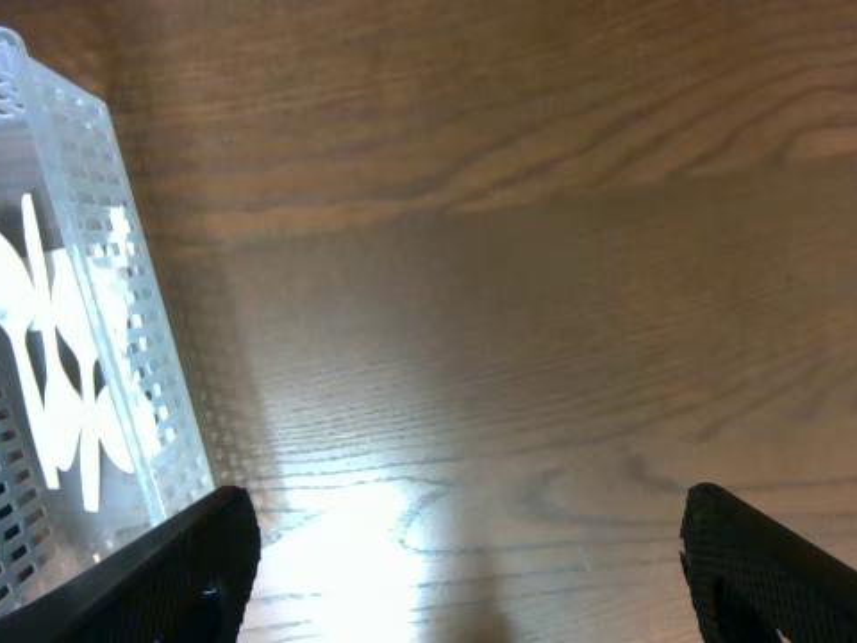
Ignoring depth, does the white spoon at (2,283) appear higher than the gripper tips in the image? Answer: yes
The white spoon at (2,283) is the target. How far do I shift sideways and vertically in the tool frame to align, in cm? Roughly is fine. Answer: 27 cm to the left and 5 cm down
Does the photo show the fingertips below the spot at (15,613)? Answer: no
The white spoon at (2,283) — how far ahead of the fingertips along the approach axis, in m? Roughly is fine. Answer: 0.24 m
